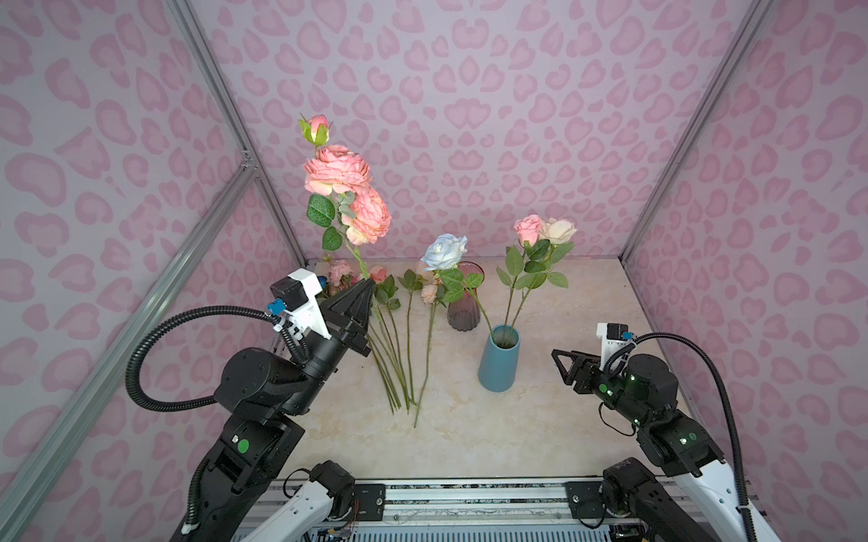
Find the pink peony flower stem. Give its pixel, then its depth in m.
(339, 269), 1.046 m
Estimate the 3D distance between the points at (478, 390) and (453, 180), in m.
0.62
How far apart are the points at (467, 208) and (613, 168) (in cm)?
44.7
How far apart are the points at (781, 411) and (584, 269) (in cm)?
63.2
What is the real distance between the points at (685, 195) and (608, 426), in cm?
73.5
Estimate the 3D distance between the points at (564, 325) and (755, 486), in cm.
55.2
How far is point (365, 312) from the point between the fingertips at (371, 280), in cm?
4.8
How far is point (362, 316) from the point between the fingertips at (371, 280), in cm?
5.6
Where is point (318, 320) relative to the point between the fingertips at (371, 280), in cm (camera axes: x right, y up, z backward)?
-4.8, -5.2, 8.3
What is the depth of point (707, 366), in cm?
57.5
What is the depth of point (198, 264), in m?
0.72
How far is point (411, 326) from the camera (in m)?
1.05
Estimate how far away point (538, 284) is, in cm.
72.9
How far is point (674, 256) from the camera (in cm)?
101.7
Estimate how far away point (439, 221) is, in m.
1.14
